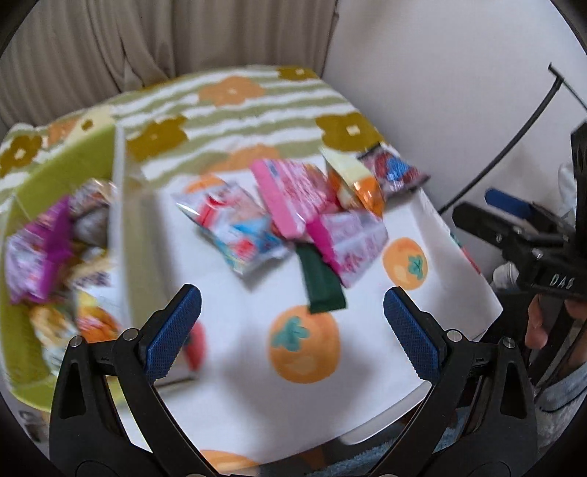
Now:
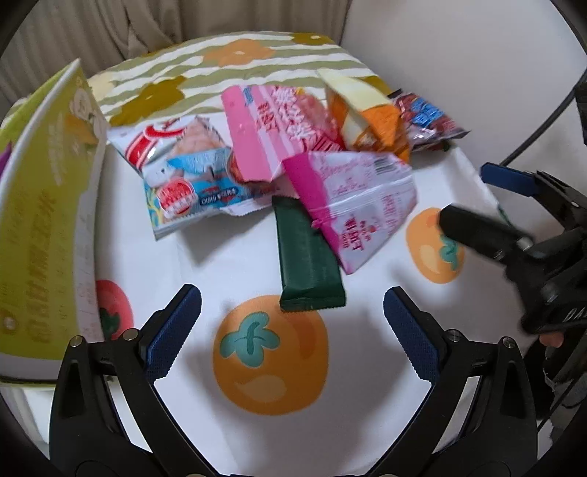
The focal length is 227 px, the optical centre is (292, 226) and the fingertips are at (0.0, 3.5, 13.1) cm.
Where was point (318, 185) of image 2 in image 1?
[327, 236]
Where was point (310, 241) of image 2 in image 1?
[321, 269]
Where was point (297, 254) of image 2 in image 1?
[315, 278]
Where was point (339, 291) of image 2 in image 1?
[342, 299]
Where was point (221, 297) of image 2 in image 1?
[269, 309]
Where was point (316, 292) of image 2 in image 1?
[328, 300]
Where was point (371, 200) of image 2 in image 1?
[358, 241]
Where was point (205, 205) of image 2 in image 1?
[262, 254]
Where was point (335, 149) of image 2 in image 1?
[335, 211]
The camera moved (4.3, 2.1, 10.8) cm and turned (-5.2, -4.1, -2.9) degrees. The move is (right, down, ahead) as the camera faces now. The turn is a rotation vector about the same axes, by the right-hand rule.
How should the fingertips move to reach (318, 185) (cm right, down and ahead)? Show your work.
Same point in image 1: (327, 236)
Lens distortion: small
With the camera's turn undone = (327, 236) rotated by (5.2, 4.1, 2.9) degrees = (344, 218)
Disparity in y = 218 − 185 = 33 px
Pixels from centre = 218 − 226 = -8 px
Depth = (focal length × move down − pixels from centre × move ahead) / disparity = (227 × 2.1 − (-8) × 10.8) / 33 = (476.7 − (-86.4)) / 33 = 563.1 / 33 = 17.1 cm
Right of the camera = (x − centre x) × depth / focal length = (318 − 292) × 17.1 / 227 = 2.0 cm
Down from the camera = (y − centre y) × depth / focal length = (185 − 226) × 17.1 / 227 = -3.1 cm
Offset = (right, down, depth) − fingertips = (2.0, -3.1, 17.1) − (0.0, 3.5, 13.1) = (2.0, -6.6, 4.0) cm
Is that point where the fingertips would close? no
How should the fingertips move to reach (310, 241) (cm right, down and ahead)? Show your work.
Same point in image 1: (321, 269)
Lens distortion: too large to triangulate
Estimated depth ≈ 17.8 cm
Right of the camera = (x − centre x) × depth / focal length = (310 − 292) × 17.8 / 227 = 1.4 cm
Down from the camera = (y − centre y) × depth / focal length = (241 − 226) × 17.8 / 227 = 1.2 cm
Offset = (right, down, depth) − fingertips = (1.4, 1.2, 17.8) − (0.0, 3.5, 13.1) = (1.4, -2.3, 4.7) cm
Is that point where the fingertips would close? no
